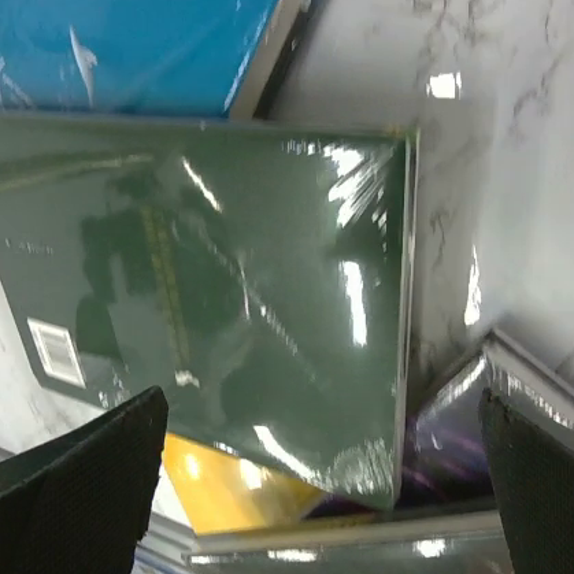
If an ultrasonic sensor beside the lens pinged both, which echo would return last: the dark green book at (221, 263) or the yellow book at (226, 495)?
The yellow book

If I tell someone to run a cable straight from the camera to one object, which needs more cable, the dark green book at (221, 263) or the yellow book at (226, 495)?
The yellow book

